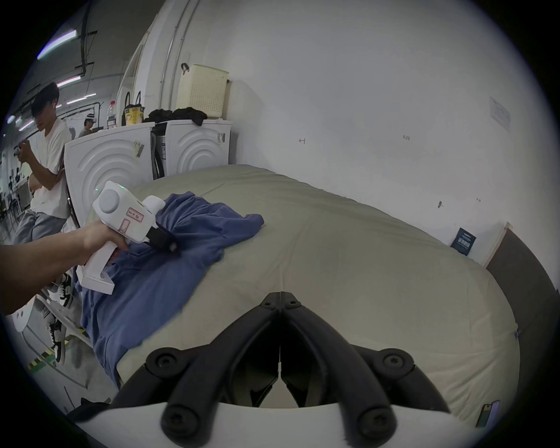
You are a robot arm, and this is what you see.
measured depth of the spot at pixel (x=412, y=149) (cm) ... 67
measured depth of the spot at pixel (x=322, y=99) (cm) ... 84
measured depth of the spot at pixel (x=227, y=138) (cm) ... 118
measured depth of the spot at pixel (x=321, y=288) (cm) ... 33
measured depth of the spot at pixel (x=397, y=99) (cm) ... 60
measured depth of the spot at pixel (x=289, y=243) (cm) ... 45
